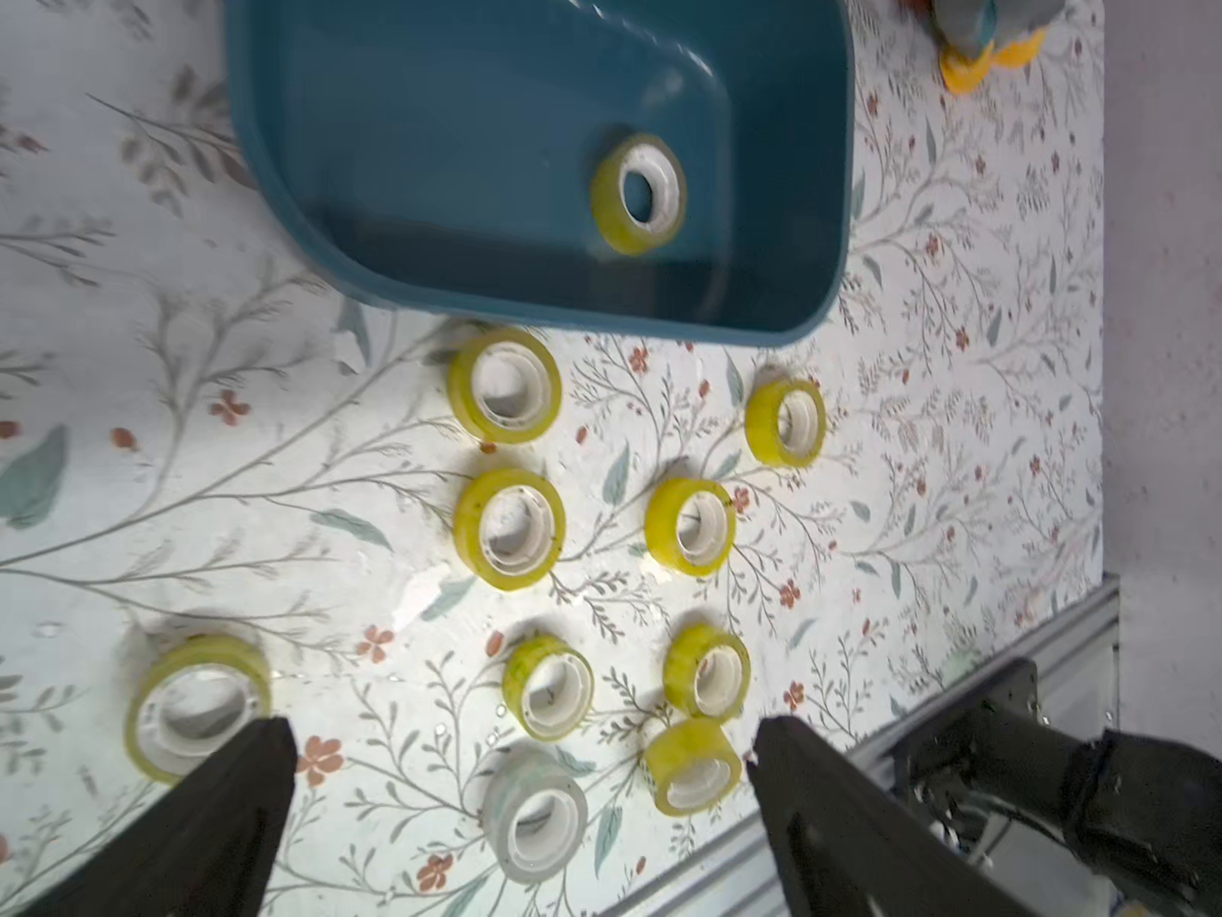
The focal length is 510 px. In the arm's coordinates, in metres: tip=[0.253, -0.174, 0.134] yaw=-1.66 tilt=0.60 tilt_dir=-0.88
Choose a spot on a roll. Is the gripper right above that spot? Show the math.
Roll: at (204, 692)
Spot straight below the gripper: (395, 562)
Error right in the picture ≈ -0.069 m
Error up in the picture ≈ -0.037 m
Picture right, in the arm's axes = (cos(yaw), sin(yaw)) = (cos(-1.66), sin(-1.66)) = (-0.089, -0.996)
Picture up, in the arm's axes = (-sin(yaw), cos(yaw)) = (0.996, -0.089)
Move = error right × picture right + error up × picture up = -0.069 × (-0.089, -0.996) + (-0.037) × (0.996, -0.089) = (-0.031, 0.072) m
New position = tip + move = (0.253, -0.174) + (-0.031, 0.072) = (0.222, -0.102) m
Distance to move = √((-0.031)² + 0.072²) = 0.078 m
Lined up (within 0.02 m)? 0.078 ≥ 0.02, so no
